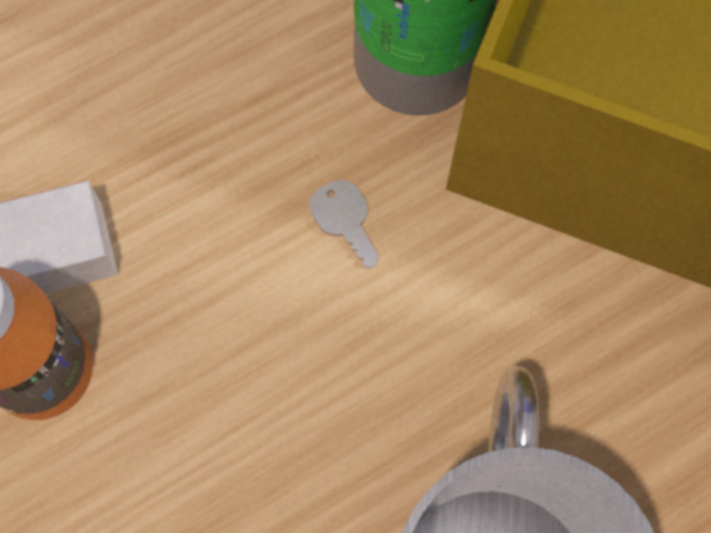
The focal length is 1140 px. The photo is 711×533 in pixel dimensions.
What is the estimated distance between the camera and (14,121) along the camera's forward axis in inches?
20.50

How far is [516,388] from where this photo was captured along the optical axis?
1.298ft

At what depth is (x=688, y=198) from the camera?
0.428m

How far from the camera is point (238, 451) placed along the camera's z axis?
1.562ft

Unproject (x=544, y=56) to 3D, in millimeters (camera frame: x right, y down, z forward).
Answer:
(89, -98, 529)

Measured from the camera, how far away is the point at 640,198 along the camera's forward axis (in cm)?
44.3

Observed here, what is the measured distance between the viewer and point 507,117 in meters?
0.424

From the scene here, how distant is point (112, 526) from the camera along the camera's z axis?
46.7 cm

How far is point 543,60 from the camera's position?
52.9cm

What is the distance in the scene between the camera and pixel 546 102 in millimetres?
402

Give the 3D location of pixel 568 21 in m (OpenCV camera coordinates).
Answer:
(0.101, -0.116, 0.535)

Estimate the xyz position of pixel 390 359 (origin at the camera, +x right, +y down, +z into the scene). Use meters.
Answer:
(0.015, 0.040, 0.488)
